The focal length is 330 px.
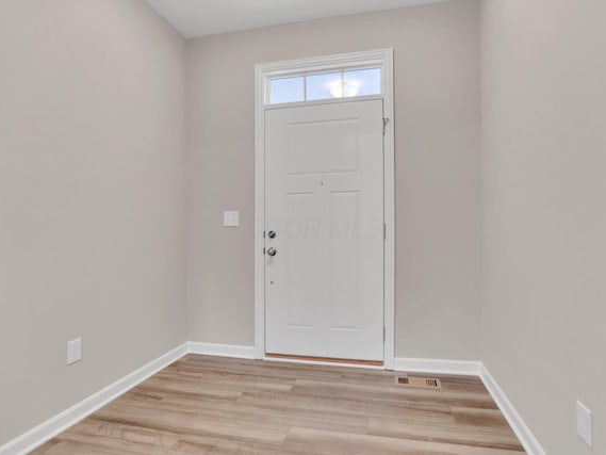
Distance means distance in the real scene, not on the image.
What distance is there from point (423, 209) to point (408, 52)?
1.24 meters

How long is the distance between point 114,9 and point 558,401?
3.33 m

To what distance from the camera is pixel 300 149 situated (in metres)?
2.80

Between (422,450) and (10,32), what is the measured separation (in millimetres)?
2849

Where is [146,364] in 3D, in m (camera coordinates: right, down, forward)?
(-1.17, 1.03, 2.55)

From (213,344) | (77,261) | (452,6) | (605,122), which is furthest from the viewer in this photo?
(213,344)

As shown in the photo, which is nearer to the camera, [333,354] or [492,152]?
[492,152]

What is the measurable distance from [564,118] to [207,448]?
221 centimetres

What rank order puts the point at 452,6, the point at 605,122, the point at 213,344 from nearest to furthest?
the point at 605,122, the point at 452,6, the point at 213,344

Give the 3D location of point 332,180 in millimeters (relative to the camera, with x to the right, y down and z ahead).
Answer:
(247, -384, 2728)

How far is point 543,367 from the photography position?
58.7 inches

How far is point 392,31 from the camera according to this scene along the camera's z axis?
103 inches

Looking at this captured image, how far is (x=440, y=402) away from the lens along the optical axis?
209 cm

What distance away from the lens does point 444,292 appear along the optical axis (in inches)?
99.7

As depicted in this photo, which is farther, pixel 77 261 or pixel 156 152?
pixel 156 152

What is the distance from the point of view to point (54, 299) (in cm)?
188

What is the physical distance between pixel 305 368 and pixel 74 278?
1.71 meters

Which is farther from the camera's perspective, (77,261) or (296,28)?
(296,28)

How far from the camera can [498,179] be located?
2.09 metres

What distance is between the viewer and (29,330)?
68.5 inches

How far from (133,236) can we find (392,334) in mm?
2074

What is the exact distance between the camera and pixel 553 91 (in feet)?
4.62

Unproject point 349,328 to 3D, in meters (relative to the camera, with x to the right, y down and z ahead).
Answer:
(0.38, 0.82, 2.68)
